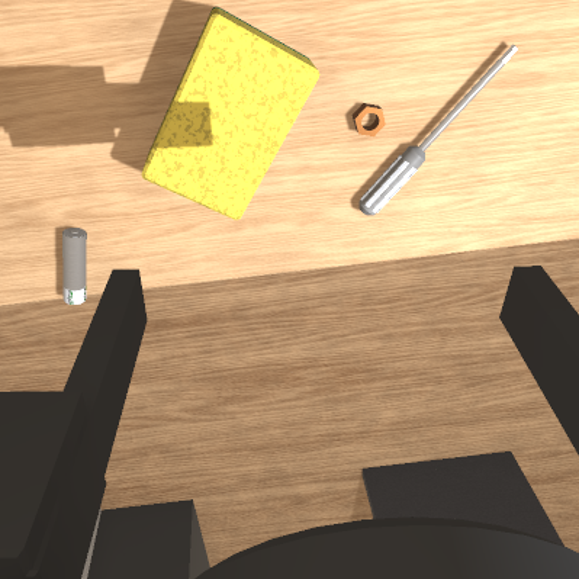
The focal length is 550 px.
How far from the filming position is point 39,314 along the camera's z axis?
137.6cm

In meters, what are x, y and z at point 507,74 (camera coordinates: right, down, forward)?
(0.124, -0.123, 0.317)

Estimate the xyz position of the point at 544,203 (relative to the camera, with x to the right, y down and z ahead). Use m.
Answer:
(0.166, -0.056, 0.366)

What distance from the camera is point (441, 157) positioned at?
1.118 feet

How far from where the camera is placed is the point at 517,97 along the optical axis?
1.068ft

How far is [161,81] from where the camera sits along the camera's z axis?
0.298 metres

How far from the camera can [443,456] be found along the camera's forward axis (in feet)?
5.999

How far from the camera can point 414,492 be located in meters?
1.732

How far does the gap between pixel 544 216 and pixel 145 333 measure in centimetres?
121.3

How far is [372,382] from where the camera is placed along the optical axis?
1.620m

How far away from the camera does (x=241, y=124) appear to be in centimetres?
28.0

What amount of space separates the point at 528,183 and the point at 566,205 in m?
0.033

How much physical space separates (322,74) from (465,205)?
12.7 centimetres

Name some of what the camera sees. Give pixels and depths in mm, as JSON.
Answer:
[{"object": "nut", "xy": [373, 125], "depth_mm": 321}, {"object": "sponge", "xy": [228, 115], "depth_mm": 277}, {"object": "screwdriver", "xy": [417, 154], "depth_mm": 324}, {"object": "battery", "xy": [74, 264], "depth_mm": 338}]
